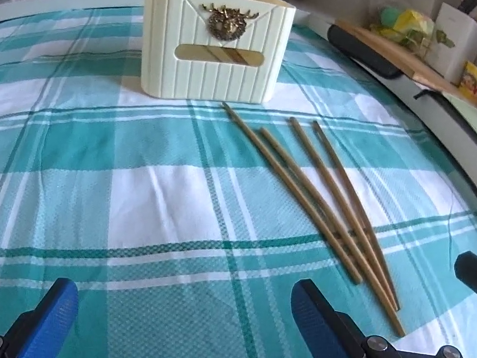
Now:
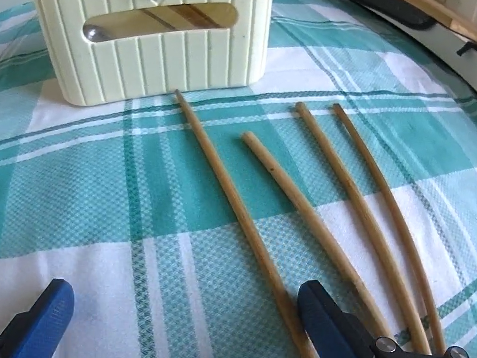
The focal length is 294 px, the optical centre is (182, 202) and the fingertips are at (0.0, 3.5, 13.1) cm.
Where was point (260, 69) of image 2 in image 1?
[269, 95]
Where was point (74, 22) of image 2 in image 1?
[171, 45]
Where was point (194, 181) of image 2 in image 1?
[234, 146]
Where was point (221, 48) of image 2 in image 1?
[250, 78]
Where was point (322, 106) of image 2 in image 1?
[306, 121]
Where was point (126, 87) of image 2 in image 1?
[189, 91]
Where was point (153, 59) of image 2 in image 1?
[210, 78]
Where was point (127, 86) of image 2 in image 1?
[190, 91]
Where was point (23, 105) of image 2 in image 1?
[110, 88]
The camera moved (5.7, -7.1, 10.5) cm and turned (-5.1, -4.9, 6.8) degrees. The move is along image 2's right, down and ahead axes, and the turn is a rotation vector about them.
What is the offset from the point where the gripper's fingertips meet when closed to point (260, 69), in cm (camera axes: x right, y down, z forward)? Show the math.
Match in image 1: (269, 95)
Lens distortion: too large to triangulate
Depth ~ 19.9 cm
Right of the camera ~ 5.8 cm
Down from the camera ~ -10.0 cm
Offset = (right, down, depth) - fingertips = (5.8, -10.0, 19.9) - (0.0, 3.5, 13.1) = (5.8, -13.5, 6.8) cm
Between the fingers? no
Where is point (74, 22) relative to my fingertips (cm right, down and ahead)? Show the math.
Match in image 1: (171, 45)
Lens distortion: too large to triangulate
Depth ~ 14.6 cm
Right of the camera ~ -6.6 cm
Down from the camera ~ -11.0 cm
Offset = (right, down, depth) - fingertips = (-6.6, -11.0, 14.6) - (0.0, 3.5, 13.1) = (-6.6, -14.5, 1.5) cm
Between the fingers? no
